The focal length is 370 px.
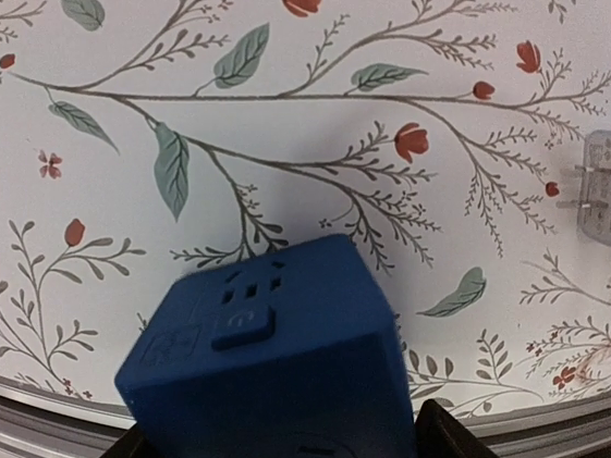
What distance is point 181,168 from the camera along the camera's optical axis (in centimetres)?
11.0

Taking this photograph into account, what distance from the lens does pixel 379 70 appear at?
106mm

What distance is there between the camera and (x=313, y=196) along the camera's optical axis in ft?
0.377

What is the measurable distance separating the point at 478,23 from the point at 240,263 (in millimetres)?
114

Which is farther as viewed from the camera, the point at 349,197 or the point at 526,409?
the point at 526,409

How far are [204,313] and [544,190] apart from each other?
12.4 cm

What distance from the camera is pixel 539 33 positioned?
4.09 inches

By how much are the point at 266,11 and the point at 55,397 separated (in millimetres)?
182

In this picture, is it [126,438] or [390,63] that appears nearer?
[126,438]

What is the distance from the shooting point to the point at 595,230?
0.112 m

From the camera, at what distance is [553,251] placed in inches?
4.97

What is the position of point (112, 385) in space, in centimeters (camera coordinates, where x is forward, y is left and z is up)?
(13.0, 7.9, -6.5)

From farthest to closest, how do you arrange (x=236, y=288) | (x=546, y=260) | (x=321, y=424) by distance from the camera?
(x=546, y=260)
(x=236, y=288)
(x=321, y=424)

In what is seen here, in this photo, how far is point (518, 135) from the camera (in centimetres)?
11.3

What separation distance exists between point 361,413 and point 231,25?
0.109m

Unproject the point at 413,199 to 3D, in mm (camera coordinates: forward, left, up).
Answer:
(117, -35, 10)

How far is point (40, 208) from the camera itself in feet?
0.359
